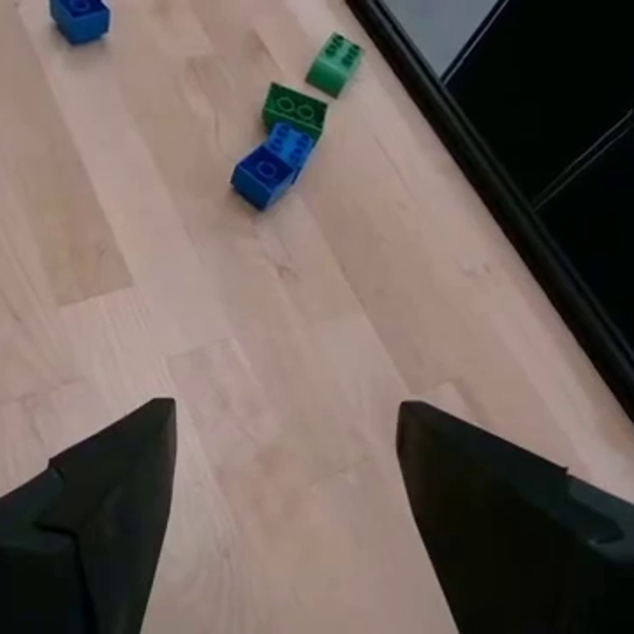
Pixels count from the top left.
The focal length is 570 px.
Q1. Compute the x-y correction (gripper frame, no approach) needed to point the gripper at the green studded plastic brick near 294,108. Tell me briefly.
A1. Go 3.0 centimeters to the right and 5.6 centimeters up.

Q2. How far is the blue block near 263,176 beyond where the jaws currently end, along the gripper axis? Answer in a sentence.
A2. Projected onto the approach axis, the distance from the fingertips to the blue block near 263,176 comes to 30.1 centimeters.

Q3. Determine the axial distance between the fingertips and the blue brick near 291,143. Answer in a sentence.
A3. The forward distance from the fingertips along the approach axis to the blue brick near 291,143 is 33.5 centimeters.

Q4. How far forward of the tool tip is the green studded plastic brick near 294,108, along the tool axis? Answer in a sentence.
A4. Moving straight along its axis, the tool tip reaches the level of the green studded plastic brick near 294,108 after 36.8 centimeters.

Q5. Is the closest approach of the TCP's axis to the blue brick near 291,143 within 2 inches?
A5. yes

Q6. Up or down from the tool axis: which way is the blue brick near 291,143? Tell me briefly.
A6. Move the gripper up.

